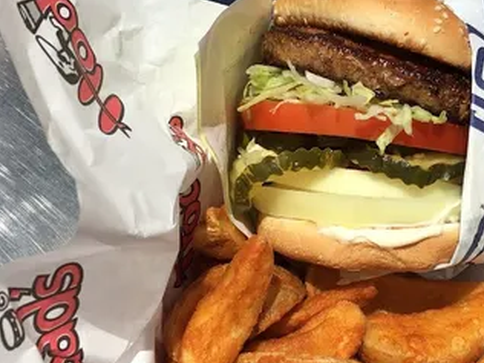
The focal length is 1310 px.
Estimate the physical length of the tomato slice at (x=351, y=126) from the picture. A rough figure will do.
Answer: Taking its longest dimension, the tomato slice at (x=351, y=126) measures about 9 cm.
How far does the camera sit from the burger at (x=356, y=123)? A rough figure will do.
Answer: The burger at (x=356, y=123) is at a depth of 49 cm.
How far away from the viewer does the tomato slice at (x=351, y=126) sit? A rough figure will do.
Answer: In this image, the depth of the tomato slice at (x=351, y=126) is roughly 50 cm.
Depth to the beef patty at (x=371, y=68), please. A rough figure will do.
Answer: The beef patty at (x=371, y=68) appears at a camera distance of 50 cm.
